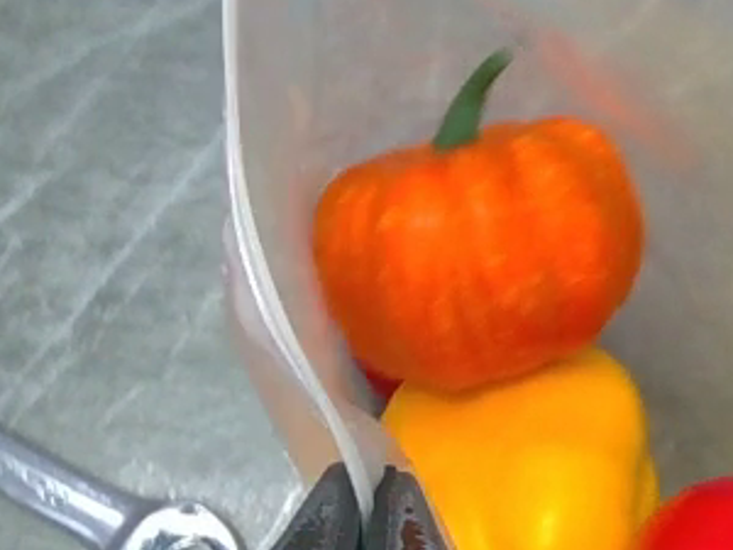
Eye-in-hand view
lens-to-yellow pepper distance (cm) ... 23.4
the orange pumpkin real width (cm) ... 7.4
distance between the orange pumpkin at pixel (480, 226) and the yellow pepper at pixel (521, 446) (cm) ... 4.9
